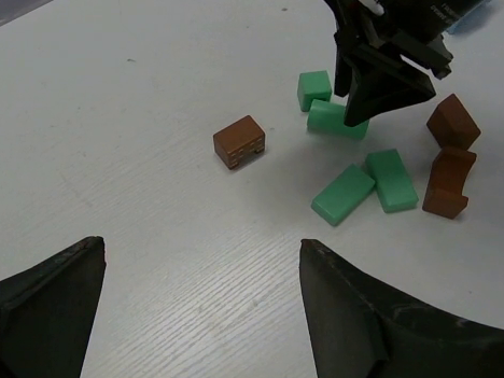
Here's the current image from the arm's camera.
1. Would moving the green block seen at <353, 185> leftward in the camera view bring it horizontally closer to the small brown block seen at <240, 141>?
Yes.
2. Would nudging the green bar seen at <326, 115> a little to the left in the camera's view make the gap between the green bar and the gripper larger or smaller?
Smaller.
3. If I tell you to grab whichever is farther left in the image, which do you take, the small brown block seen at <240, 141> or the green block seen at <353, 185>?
The small brown block.
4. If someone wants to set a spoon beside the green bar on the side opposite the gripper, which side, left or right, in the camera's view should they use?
Right.
